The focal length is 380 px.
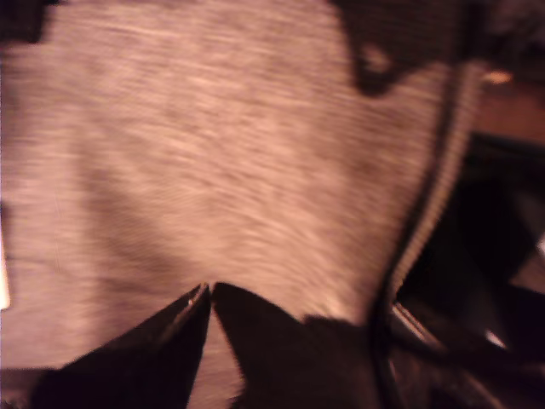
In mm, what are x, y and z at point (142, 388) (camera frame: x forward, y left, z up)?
(86, 30, -40)

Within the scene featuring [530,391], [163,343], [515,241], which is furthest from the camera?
[515,241]

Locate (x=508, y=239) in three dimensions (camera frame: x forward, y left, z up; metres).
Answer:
(0.130, -0.077, -0.010)

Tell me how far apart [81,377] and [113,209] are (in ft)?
0.30

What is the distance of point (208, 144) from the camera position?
13.9 centimetres

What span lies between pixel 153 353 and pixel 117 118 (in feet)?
0.29

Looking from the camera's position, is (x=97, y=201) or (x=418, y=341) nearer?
(x=418, y=341)

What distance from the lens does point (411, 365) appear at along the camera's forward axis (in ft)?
0.34

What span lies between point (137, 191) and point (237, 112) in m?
0.05

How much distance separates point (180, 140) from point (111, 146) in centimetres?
2.6

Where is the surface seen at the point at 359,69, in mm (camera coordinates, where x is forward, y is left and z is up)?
(125, -26, 45)

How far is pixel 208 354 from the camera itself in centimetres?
14.3

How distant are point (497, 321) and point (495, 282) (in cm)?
1.3

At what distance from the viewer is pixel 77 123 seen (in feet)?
0.47

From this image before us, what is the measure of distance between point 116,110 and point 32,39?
3.3 cm

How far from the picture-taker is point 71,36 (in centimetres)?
12.7

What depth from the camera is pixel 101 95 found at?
13.9 centimetres

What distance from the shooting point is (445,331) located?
0.09m

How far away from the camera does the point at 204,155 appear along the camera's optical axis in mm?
140

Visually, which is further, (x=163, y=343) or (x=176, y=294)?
(x=176, y=294)

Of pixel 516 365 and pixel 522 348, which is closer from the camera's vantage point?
pixel 516 365

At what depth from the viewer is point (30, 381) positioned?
0.06m

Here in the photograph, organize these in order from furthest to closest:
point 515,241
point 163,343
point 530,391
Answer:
1. point 515,241
2. point 163,343
3. point 530,391
